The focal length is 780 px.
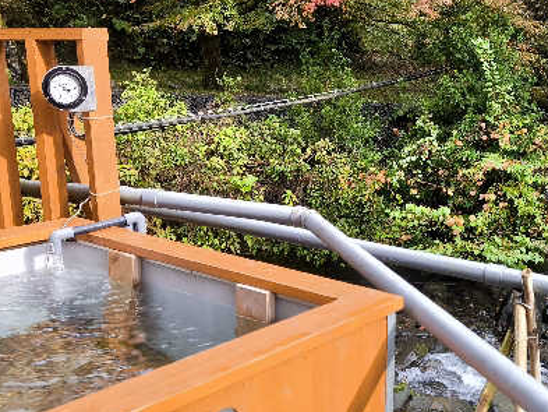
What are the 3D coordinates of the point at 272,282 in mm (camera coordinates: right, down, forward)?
(-2, 245, 2495)

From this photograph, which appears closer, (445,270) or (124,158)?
(445,270)

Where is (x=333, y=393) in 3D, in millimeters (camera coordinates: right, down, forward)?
(158, 493, 2034)

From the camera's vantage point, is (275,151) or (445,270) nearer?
(445,270)

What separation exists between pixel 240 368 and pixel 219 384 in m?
0.06

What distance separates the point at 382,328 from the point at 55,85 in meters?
1.97

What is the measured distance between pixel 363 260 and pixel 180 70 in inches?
599

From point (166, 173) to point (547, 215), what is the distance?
4.02 meters

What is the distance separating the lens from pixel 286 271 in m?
2.56

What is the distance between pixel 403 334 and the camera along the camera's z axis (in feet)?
24.0

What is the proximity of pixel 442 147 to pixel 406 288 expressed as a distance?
6.62m

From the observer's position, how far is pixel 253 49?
678 inches

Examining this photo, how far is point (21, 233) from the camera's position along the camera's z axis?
3.53 metres

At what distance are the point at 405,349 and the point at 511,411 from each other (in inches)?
60.5

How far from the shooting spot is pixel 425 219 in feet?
26.6

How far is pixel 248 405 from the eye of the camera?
5.95ft

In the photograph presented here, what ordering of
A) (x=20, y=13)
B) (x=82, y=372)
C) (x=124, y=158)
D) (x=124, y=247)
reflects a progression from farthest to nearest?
(x=20, y=13)
(x=124, y=158)
(x=124, y=247)
(x=82, y=372)

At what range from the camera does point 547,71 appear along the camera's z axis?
52.1 ft

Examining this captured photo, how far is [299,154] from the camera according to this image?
8645 millimetres

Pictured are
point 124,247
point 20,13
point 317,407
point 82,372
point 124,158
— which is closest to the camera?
point 317,407

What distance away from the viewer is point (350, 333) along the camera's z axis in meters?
2.04

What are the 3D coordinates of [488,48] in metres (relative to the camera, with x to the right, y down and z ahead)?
(2.76, -2.04, 9.81)

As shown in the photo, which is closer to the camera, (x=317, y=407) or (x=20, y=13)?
(x=317, y=407)
